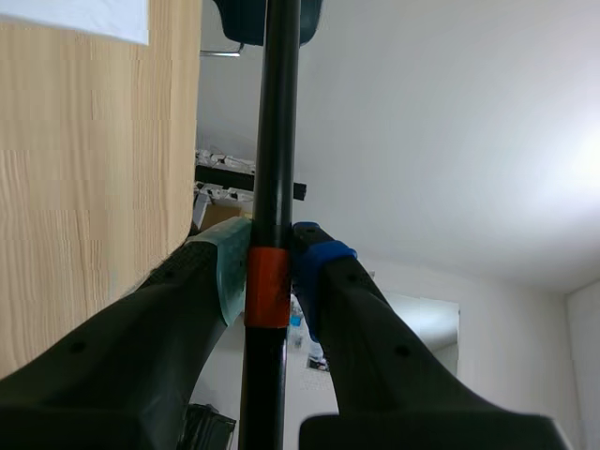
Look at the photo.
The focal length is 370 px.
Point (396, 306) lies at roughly 2.38 meters from the camera.
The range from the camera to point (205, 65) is 1.40 meters.
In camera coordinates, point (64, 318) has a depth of 0.32 meters.
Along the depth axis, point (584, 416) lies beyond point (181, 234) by 1.54 meters.
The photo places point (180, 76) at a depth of 0.44 meters.
